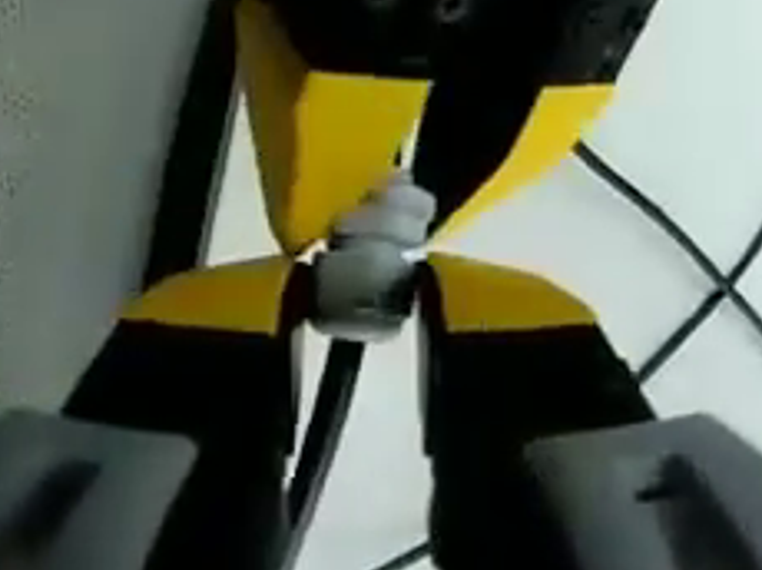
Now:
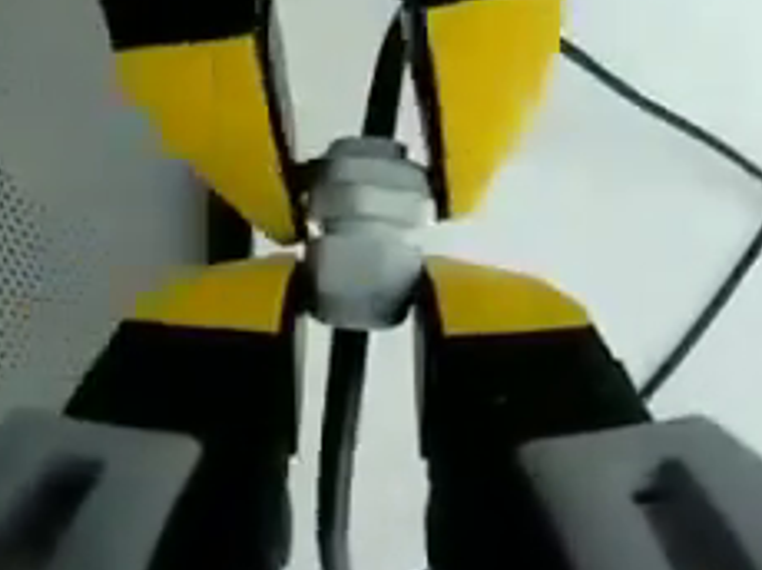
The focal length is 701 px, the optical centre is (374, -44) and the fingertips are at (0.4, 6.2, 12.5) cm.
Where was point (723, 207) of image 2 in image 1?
[665, 282]
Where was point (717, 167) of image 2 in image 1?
[663, 244]
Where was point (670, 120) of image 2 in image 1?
[625, 191]
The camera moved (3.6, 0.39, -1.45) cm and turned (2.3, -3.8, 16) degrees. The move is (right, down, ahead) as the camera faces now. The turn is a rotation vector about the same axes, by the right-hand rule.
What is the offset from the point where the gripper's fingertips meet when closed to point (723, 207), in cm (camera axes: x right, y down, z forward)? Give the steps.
In image 1: (665, 282)
Lens distortion: too large to triangulate
Depth by eye ≈ 31.0 cm
Right of the camera ≈ 17.9 cm
Down from the camera ≈ 12.8 cm
Offset = (right, down, depth) - fingertips = (17.9, 12.8, 31.0) - (0.4, 6.2, 12.5) = (17.5, 6.6, 18.5) cm
Is that point where the fingertips would close? no
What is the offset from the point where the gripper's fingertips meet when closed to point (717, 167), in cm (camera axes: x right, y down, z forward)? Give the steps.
In image 1: (663, 244)
Lens distortion: too large to triangulate
Depth by eye ≈ 32.1 cm
Right of the camera ≈ 17.8 cm
Down from the camera ≈ 11.0 cm
Offset = (right, down, depth) - fingertips = (17.8, 11.0, 32.1) - (0.4, 6.2, 12.5) = (17.4, 4.8, 19.6) cm
Is that point where the fingertips would close? no
